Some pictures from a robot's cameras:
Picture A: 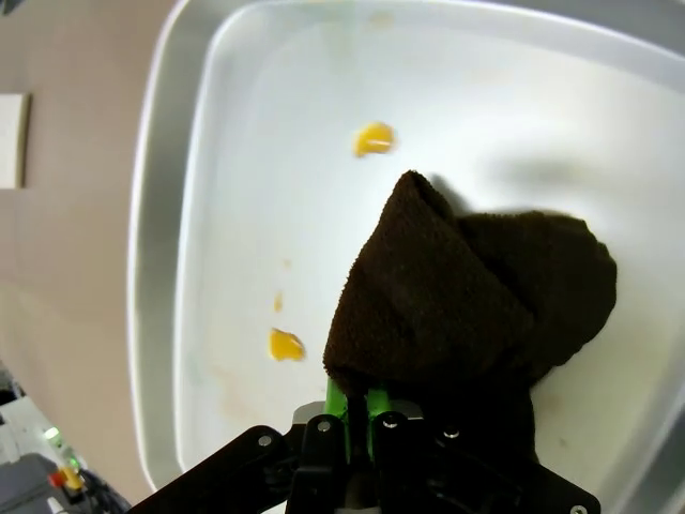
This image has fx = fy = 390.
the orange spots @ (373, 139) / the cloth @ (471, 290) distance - 0.075 m
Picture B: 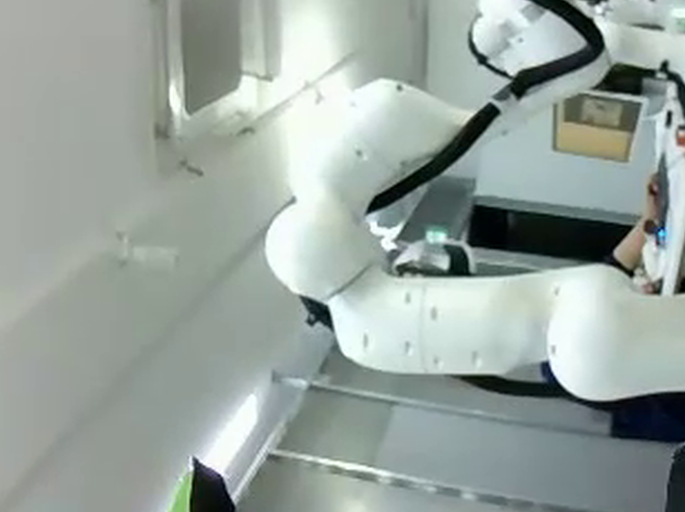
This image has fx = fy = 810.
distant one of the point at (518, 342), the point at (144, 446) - The point at (144, 446)
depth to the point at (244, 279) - 3.702 m
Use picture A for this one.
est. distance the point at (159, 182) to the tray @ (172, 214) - 0.020 m
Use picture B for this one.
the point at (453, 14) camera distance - 5.664 m
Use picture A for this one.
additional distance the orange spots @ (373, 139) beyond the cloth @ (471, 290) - 0.035 m
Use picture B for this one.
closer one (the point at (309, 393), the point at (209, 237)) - The point at (209, 237)
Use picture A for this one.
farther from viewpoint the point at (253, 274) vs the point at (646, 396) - The point at (253, 274)
